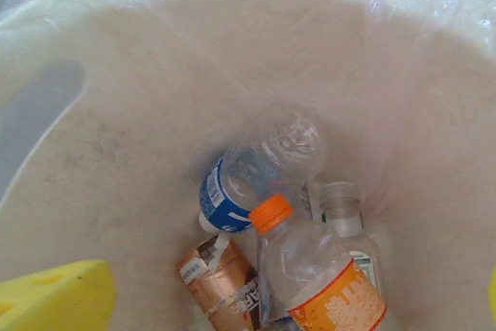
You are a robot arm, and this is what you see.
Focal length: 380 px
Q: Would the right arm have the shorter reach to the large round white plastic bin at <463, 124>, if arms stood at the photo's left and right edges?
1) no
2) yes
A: 2
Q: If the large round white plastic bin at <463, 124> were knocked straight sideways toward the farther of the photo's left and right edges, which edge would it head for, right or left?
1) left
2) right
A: 1
